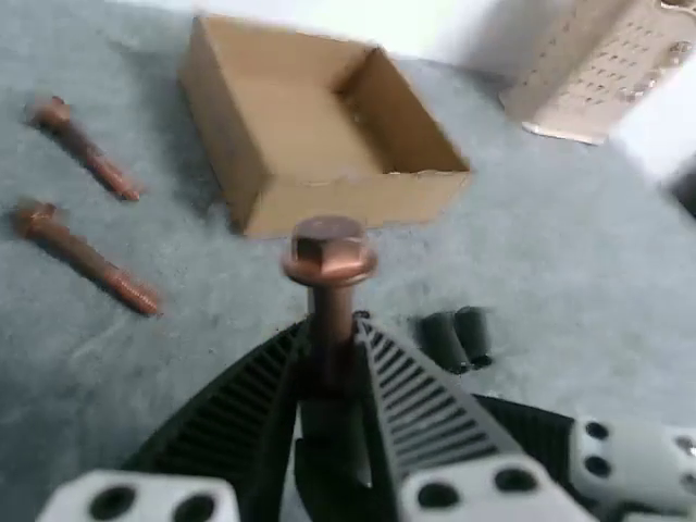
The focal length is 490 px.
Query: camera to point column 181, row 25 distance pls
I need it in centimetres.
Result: About 38.3 centimetres
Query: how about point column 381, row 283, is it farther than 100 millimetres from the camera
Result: Yes
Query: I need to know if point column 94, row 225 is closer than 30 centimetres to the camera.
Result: Yes
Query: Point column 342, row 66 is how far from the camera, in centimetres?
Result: About 39.6 centimetres
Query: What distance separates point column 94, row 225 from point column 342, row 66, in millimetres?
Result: About 240 millimetres
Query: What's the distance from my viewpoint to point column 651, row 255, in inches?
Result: About 18.3 inches
